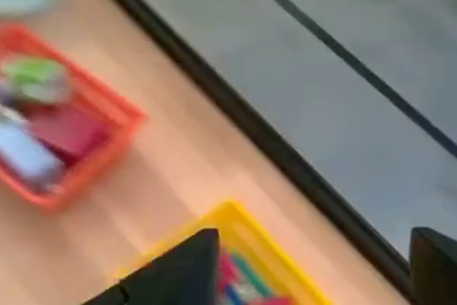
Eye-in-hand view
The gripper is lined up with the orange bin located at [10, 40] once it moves 9.8 inches left and 1.2 inches up.
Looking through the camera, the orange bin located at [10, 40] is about 15.1 inches away.
